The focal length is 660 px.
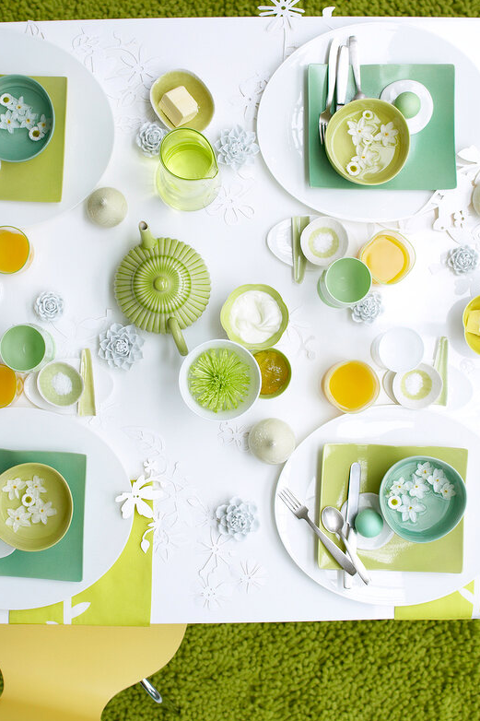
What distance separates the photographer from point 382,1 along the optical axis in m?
1.67

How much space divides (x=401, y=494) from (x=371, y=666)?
83 cm

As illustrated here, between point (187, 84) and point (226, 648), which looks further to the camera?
point (226, 648)

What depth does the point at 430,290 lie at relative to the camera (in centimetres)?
104

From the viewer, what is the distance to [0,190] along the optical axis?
39.2 inches

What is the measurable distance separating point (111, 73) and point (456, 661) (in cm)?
151

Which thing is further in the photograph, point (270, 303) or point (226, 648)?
point (226, 648)

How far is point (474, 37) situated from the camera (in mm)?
1045

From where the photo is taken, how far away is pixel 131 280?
38.7 inches

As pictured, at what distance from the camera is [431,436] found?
1.02m

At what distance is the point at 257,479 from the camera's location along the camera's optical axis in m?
1.01

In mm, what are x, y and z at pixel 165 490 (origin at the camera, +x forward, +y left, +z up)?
(1002, 113, -194)

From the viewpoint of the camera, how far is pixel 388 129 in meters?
1.00

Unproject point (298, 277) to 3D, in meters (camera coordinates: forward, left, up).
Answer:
(1.02, -0.09, 0.13)

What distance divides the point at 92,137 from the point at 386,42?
48 cm

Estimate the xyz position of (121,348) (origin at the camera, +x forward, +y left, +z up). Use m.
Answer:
(0.98, 0.18, 0.02)

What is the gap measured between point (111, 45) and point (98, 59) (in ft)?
0.10

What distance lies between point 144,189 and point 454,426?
60 centimetres

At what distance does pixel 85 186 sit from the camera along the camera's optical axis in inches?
39.4

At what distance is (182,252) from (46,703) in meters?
0.84
